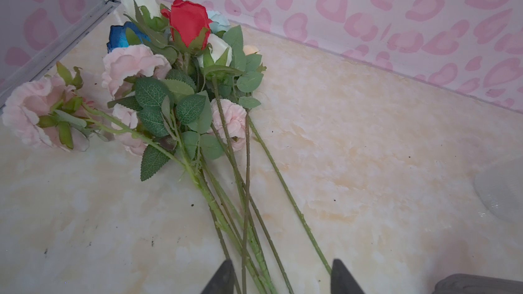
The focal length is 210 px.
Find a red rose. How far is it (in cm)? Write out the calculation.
Location: (188, 15)
Opposite edges: (178, 32), (206, 11)
Apparent span = sqrt((206 - 178)^2 + (32 - 11)^2) = 35 px
Physical span: about 4.2 cm
Distance = focal length * physical span / apparent span = 210 * 4.2 / 35 = 25.2 cm
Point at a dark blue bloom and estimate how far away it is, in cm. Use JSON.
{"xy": [117, 37], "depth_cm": 29.2}
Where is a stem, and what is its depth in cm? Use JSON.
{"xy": [300, 215], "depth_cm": 27.7}
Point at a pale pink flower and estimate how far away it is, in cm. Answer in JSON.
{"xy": [134, 60], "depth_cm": 23.6}
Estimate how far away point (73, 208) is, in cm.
22.9
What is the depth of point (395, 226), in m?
0.302
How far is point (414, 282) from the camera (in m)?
0.270
